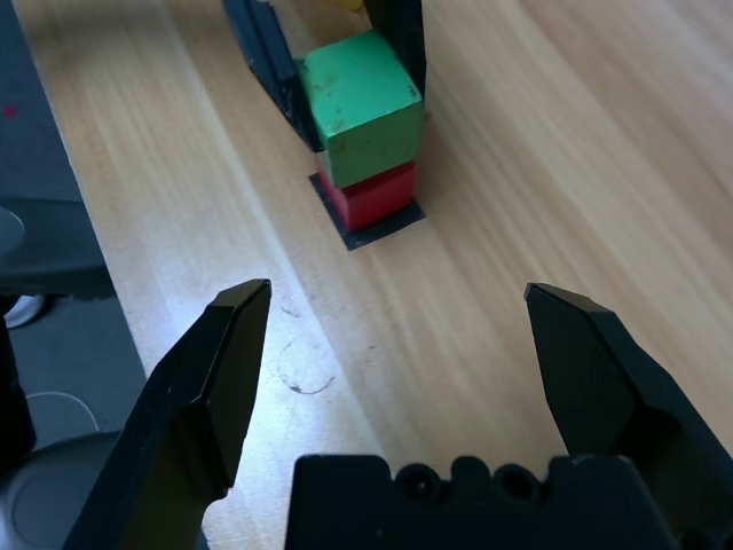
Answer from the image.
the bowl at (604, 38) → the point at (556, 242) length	not in view
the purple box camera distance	not in frame
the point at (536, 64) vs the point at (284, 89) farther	the point at (536, 64)
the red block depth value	8.8 in
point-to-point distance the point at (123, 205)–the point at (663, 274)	12.0 in
